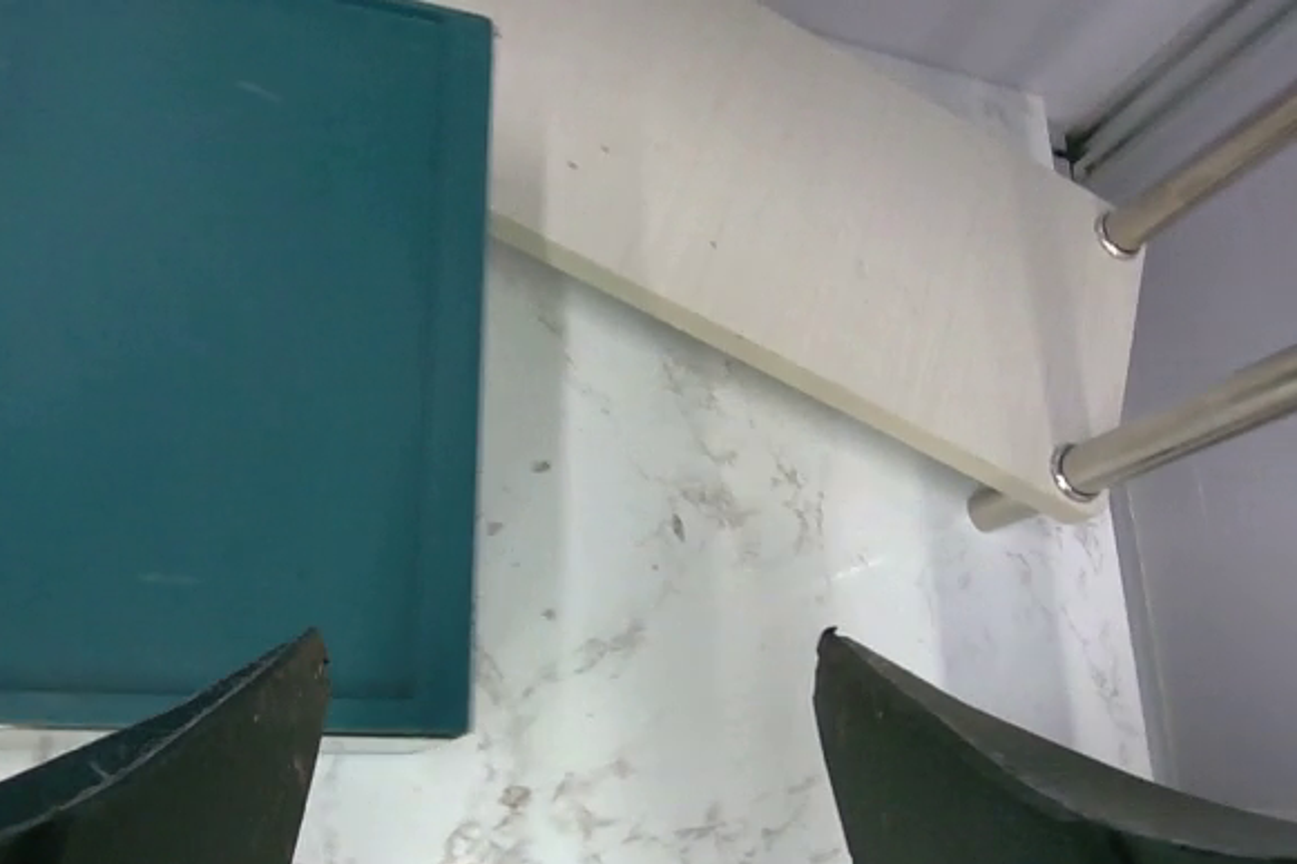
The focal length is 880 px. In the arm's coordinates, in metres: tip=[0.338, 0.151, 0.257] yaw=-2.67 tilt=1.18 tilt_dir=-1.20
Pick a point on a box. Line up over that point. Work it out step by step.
Box: at (161, 336)
Spot straight below the gripper: (437, 754)
Gap right in the image ≈ -0.092 m
Gap up in the image ≈ 0.099 m
Image right, in the arm's axes = (cos(yaw), sin(yaw)) = (cos(-2.67), sin(-2.67)) = (-0.891, -0.454)
Image up, in the arm's axes = (-sin(yaw), cos(yaw)) = (0.454, -0.891)
Move = gap right · image right + gap up · image up = -0.092 · (-0.891, -0.454) + 0.099 · (0.454, -0.891) = (0.127, -0.046) m
New position = tip + move = (0.338, 0.151) + (0.127, -0.046) = (0.465, 0.105) m
Distance to move = √(0.127² + (-0.046)²) = 0.135 m
Lined up already (within 0.02 m)? 0.135 ≥ 0.02, so no
